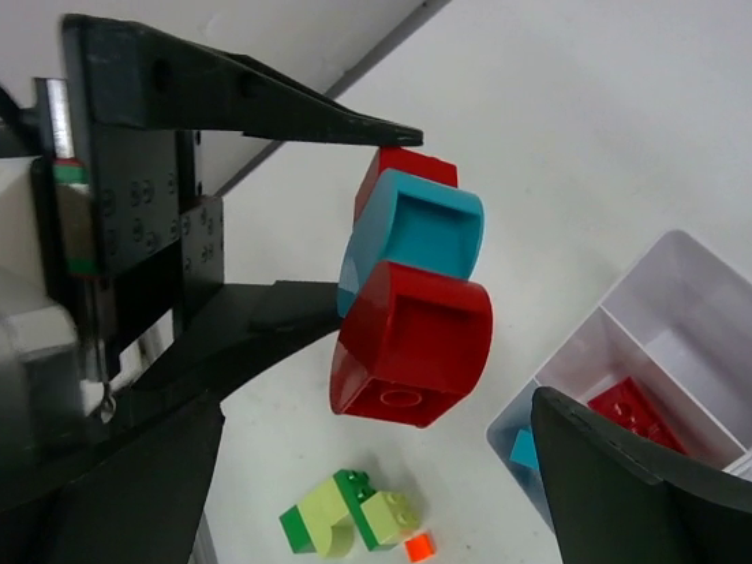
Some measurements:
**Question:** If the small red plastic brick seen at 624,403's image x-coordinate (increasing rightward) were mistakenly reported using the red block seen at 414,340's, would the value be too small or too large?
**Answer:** Too small.

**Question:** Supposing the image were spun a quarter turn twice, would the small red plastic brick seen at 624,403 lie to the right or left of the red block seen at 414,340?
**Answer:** Left.

